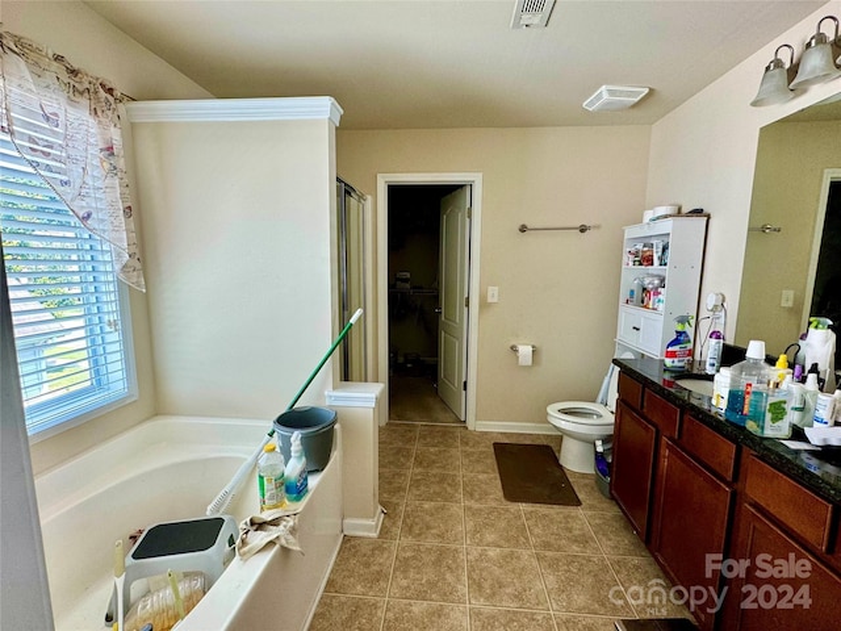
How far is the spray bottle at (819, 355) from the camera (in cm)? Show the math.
Endpoints: (824, 317), (822, 390)
Real size ≈ 26.0 cm
Size in pixels = √((824 - 822)² + (390 - 317)²) = 73 px
Focal length ≈ 380 px
Distance = focal length · real size / size in pixels = 380 · 26.0 / 73 = 135.3 cm
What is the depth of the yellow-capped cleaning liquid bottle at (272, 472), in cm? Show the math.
Endpoints: (269, 442), (274, 509)
Real size ≈ 24.0 cm
Size in pixels = √((274 - 269)² + (509 - 442)²) = 67 px
Distance = focal length · real size / size in pixels = 380 · 24.0 / 67 = 136.1 cm
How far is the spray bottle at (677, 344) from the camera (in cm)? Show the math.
Endpoints: (678, 316), (678, 370)
Real size ≈ 26.8 cm
Size in pixels = 370 - 316 = 54 px
Distance = focal length · real size / size in pixels = 380 · 26.8 / 54 = 188.6 cm
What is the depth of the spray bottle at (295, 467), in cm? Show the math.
Endpoints: (296, 431), (295, 502)
Real size ≈ 26.9 cm
Size in pixels = √((296 - 295)² + (502 - 431)²) = 71 px
Distance = focal length · real size / size in pixels = 380 · 26.9 / 71 = 144.0 cm
